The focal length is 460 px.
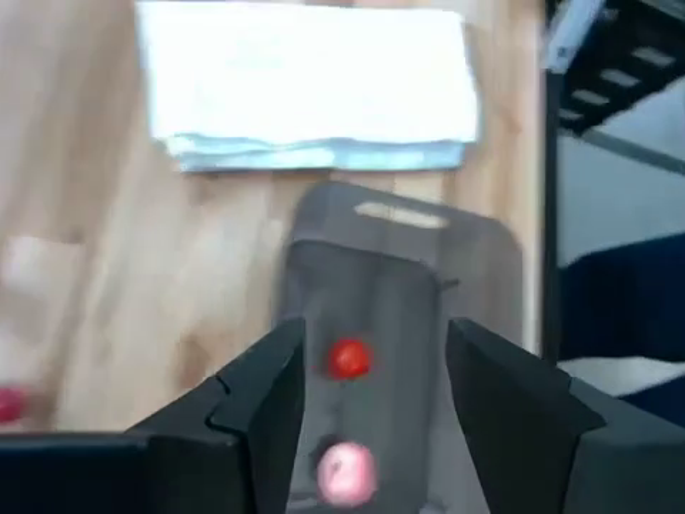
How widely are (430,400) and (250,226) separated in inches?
6.78

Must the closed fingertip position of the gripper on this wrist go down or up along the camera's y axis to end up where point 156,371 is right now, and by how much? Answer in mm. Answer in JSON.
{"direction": "down", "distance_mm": 47}

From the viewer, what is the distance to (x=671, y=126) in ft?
6.676

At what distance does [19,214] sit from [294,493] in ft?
0.758

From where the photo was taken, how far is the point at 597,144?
6.019 feet

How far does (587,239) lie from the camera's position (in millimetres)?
1699

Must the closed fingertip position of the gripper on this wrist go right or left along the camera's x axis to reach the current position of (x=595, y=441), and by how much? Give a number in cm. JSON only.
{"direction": "right", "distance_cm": 2.1}

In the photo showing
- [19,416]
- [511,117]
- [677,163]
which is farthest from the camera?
[677,163]

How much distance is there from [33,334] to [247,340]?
0.118m

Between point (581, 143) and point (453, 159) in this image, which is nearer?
point (453, 159)

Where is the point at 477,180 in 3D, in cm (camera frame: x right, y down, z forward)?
(11.2, -6.3, 38.4)

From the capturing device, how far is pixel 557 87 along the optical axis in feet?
1.449

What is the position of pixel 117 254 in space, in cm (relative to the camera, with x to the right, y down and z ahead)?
(-13.6, -0.1, 27.8)

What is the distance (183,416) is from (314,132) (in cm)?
28.4

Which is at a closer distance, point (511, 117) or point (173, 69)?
point (173, 69)

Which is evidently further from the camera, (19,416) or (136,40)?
(136,40)

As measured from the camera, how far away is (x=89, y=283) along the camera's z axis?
269 millimetres

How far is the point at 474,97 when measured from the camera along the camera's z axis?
1.232ft

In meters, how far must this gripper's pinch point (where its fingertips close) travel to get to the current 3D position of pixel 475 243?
0.203

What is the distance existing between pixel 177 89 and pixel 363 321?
0.196 m

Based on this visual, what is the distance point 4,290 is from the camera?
25.4 centimetres

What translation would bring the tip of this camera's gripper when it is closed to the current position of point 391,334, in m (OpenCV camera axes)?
(0.024, 0.034, 0.213)

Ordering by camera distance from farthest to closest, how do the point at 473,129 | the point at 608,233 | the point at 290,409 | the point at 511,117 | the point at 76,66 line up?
the point at 608,233
the point at 511,117
the point at 473,129
the point at 76,66
the point at 290,409

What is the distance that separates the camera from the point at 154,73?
29.8cm

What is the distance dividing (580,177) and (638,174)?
332 millimetres

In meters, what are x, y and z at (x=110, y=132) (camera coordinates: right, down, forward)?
(-0.147, -0.079, 0.293)

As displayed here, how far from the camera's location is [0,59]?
28.1cm
